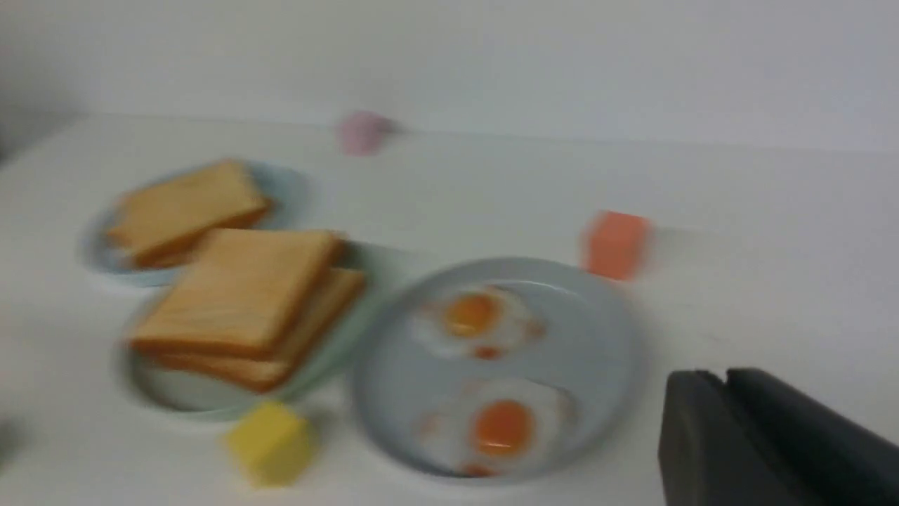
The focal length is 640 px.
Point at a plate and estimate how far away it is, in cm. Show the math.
Pixel: (579, 360)
Edge pixels: (352, 371), (633, 371)
Size in pixels = 633 - 352 = 281 px
Actual size ≈ 18.0 cm
Depth = focal length × actual size / size in pixels = 640 × 18.0 / 281 = 41.0 cm
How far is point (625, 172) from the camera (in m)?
0.574
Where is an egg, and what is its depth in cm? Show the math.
Pixel: (491, 434)
Edge pixels: (416, 435), (573, 419)
Size in pixels = √((573 - 416)² + (435 - 419)²) = 158 px
Actual size ≈ 9.4 cm
Depth = focal length × actual size / size in pixels = 640 × 9.4 / 158 = 38.1 cm
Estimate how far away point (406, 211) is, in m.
0.579
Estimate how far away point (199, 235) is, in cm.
54.7
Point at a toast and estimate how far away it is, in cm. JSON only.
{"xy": [257, 374], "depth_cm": 42.1}
